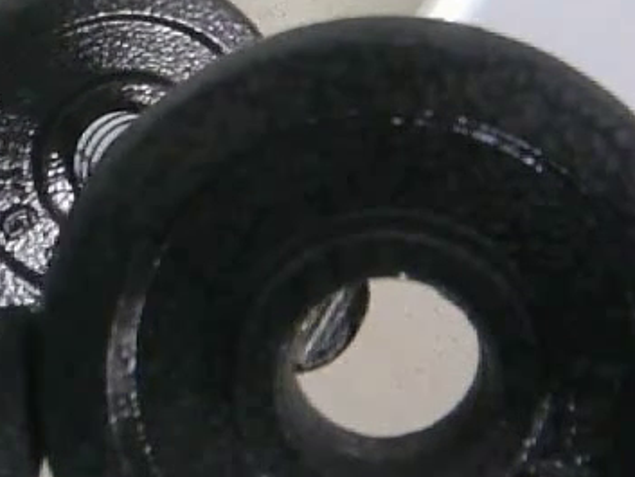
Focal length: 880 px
<question>How far does the camera sit from the point at (4, 459)?
[1] 11.2 cm
[2] 33.9 cm
[3] 16.2 cm
[4] 23.4 cm</question>
<answer>[1]</answer>
<question>Range to the point at (486, 103)?
[1] 4.1 cm
[2] 9.9 cm
[3] 6.4 cm</question>
<answer>[2]</answer>
<question>Estimate the distance between the camera and the black plate at (571, 272).
[1] 2.5 cm
[2] 10.4 cm
[3] 1.2 cm
[4] 5.1 cm</question>
<answer>[2]</answer>
